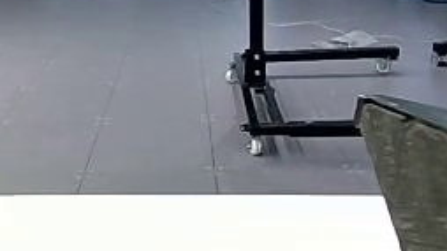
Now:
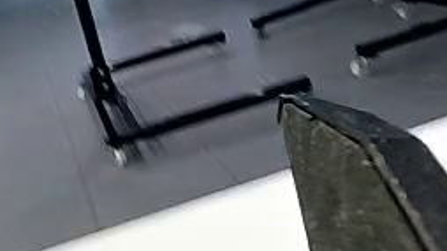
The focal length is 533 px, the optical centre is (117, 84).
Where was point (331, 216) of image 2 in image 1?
on the gripper
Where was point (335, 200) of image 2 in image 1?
on the gripper
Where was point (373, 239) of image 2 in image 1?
on the gripper
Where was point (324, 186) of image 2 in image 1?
on the gripper
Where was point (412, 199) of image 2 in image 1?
on the gripper
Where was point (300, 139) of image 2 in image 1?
on the gripper
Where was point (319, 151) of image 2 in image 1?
on the gripper
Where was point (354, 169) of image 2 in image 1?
on the gripper
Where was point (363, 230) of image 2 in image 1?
on the gripper
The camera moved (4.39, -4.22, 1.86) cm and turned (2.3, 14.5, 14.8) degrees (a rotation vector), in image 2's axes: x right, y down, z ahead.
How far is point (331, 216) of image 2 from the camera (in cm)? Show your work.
Same point in image 1: it moves with the camera, so can't triangulate
Depth ≈ 8.0 cm
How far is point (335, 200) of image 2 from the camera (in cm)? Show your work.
Same point in image 1: it moves with the camera, so can't triangulate
Depth ≈ 7.8 cm
